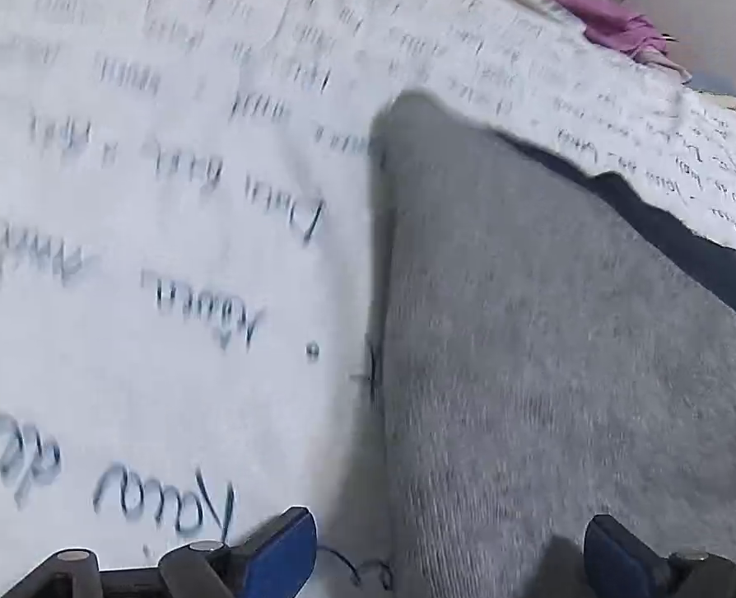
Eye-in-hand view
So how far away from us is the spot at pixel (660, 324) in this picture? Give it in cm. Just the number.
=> 21.5
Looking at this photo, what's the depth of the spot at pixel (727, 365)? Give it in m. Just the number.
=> 0.207
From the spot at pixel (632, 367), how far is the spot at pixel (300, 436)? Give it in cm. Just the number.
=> 11.4
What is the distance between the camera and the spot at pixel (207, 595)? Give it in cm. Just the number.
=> 8.2
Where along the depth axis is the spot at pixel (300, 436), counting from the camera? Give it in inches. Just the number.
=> 6.5
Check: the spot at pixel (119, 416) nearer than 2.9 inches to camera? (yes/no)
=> no
